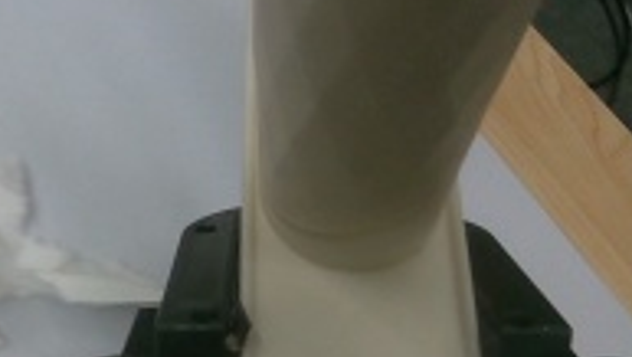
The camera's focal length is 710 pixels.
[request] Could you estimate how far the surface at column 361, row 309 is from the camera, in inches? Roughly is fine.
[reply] 3 inches
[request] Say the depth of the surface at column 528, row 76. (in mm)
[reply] 348 millimeters
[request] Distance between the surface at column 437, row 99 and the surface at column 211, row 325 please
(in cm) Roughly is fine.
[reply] 4 centimeters
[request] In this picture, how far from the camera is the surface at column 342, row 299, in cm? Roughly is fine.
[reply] 8 centimeters
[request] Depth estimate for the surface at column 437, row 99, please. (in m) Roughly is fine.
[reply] 0.06 meters
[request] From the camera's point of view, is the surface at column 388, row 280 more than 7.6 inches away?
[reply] no
